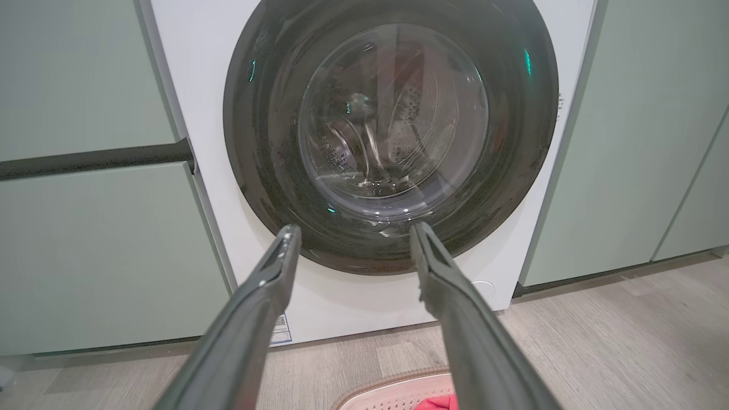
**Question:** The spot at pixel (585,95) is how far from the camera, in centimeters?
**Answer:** 47.3cm

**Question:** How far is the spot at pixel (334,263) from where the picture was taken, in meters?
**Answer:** 0.483m

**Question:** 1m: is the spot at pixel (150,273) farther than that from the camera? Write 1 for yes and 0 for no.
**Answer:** 0

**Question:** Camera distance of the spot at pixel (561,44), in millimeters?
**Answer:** 412mm

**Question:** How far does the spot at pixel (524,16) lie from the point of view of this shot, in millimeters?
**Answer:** 356mm

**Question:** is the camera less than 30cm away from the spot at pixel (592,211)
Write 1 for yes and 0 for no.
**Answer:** 0

